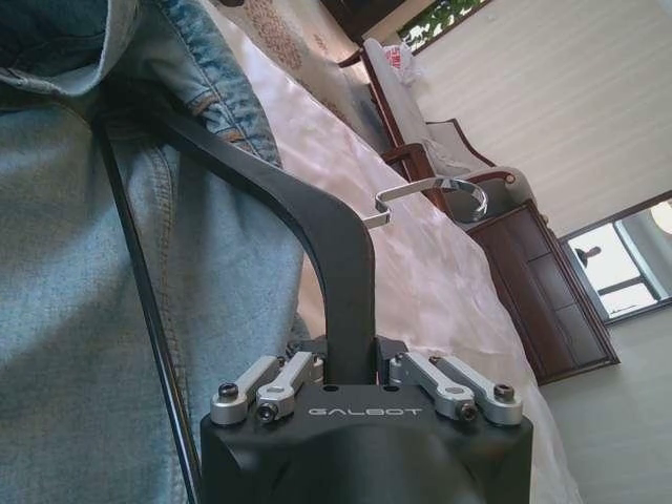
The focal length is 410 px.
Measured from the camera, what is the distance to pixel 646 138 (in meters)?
2.941

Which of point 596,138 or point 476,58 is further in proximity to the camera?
point 476,58

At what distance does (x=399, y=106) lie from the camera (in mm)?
3277

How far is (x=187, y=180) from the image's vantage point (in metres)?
0.332

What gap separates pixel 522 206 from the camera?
287.1 centimetres

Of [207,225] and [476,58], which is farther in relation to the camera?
[476,58]

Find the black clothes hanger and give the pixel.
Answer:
(264, 183)

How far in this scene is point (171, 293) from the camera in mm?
285

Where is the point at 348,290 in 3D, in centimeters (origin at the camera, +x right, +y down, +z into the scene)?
(0.9, 2.0, 23.9)

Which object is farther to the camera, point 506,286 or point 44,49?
point 506,286

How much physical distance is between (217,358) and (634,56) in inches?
157.41

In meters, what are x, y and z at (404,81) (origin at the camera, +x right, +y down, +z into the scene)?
(0.654, -1.556, 3.662)

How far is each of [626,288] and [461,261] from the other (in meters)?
2.368

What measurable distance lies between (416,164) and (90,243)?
1.592 m

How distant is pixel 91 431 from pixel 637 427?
11.123ft

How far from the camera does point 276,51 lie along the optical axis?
2552mm

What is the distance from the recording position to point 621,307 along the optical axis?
110.62 inches

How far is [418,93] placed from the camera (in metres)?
4.052
